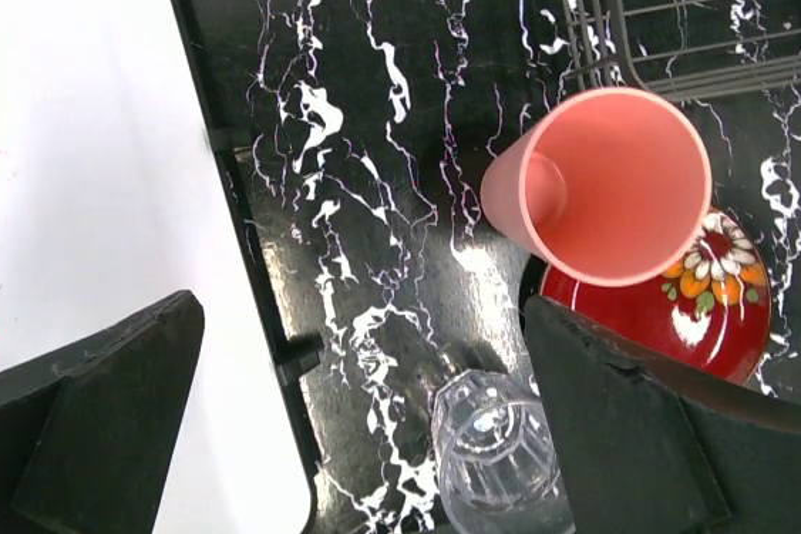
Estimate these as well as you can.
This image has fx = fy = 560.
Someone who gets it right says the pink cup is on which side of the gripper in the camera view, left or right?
Right
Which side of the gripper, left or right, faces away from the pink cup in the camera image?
Left
